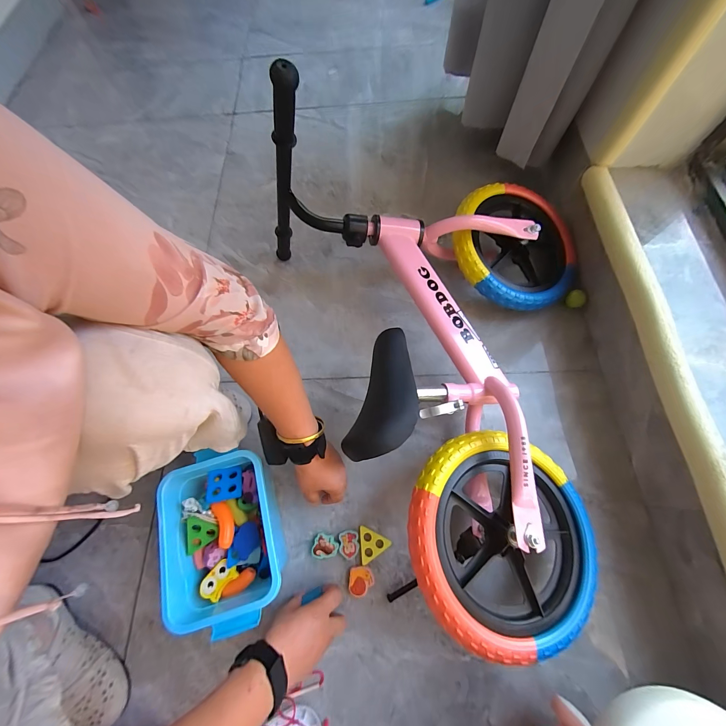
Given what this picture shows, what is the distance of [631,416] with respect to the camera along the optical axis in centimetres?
50.5

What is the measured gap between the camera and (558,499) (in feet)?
1.40

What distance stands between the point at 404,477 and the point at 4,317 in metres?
0.48

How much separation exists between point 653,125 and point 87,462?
0.89 metres

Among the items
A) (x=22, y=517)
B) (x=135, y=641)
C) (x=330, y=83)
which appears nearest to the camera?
(x=22, y=517)

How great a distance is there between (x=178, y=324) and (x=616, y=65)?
75.1cm

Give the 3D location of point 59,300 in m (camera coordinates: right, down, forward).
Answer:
(-0.174, -0.036, 0.177)

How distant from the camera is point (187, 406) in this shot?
9.51 inches

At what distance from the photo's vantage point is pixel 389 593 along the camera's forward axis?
45.4 cm

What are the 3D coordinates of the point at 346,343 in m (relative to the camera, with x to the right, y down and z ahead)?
(-0.034, -0.038, 0.614)

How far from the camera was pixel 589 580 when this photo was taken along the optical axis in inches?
15.13

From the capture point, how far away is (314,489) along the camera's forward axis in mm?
431

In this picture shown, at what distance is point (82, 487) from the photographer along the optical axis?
239 mm

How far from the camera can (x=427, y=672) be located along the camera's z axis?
0.42 meters

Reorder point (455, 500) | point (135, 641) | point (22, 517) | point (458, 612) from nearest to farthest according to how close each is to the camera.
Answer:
point (22, 517) → point (458, 612) → point (455, 500) → point (135, 641)

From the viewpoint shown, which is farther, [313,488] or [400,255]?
[400,255]

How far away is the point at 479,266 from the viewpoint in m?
0.55

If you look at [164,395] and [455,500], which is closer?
[164,395]

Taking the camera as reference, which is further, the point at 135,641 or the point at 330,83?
the point at 330,83

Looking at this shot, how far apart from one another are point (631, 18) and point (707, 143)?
229mm

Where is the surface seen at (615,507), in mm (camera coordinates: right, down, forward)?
(394, 225, 483)

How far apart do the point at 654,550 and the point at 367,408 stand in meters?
0.49

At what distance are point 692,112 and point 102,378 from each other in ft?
2.83
